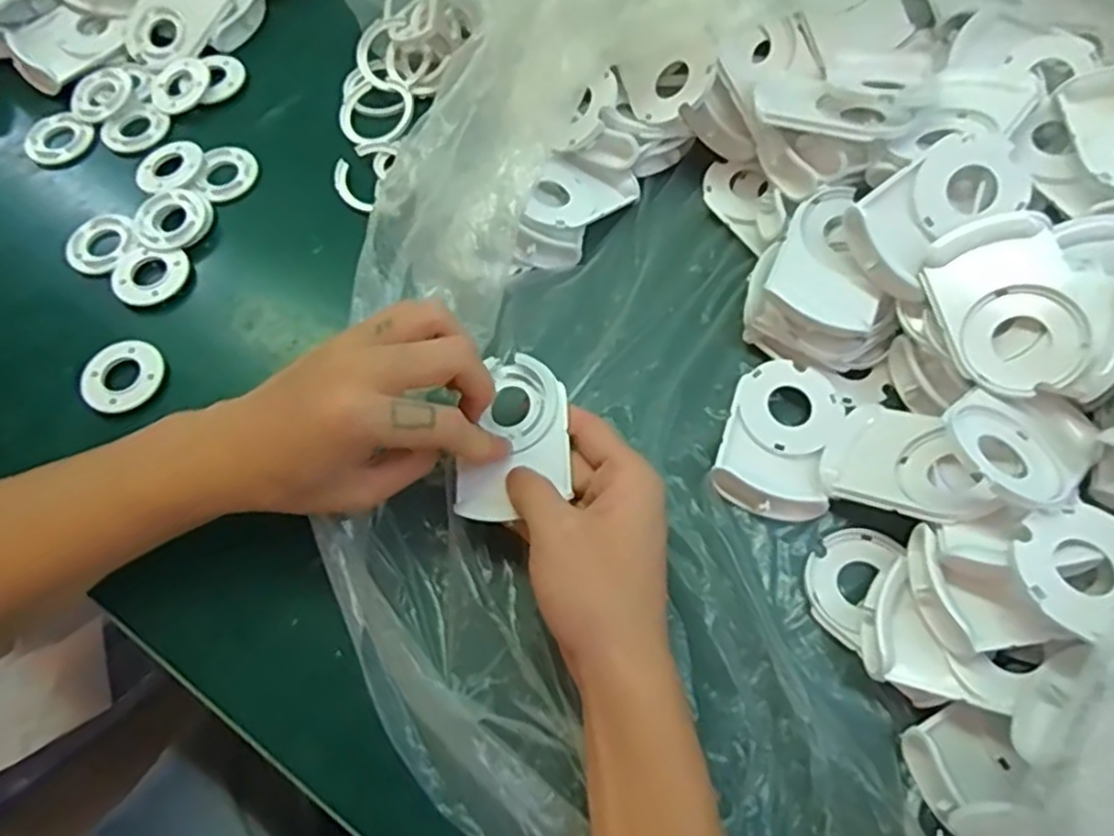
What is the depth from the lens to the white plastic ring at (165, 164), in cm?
47.3
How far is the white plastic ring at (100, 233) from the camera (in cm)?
45.0
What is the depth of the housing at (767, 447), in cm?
38.2
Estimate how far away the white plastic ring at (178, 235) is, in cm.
45.4
